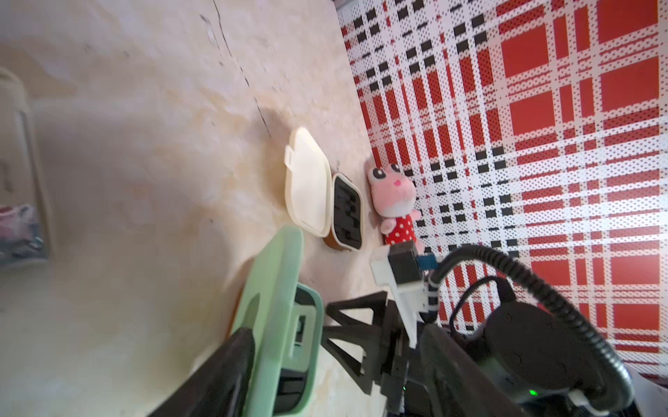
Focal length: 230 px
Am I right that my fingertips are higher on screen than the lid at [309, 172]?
No.
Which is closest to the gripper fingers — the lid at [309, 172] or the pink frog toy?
The lid.
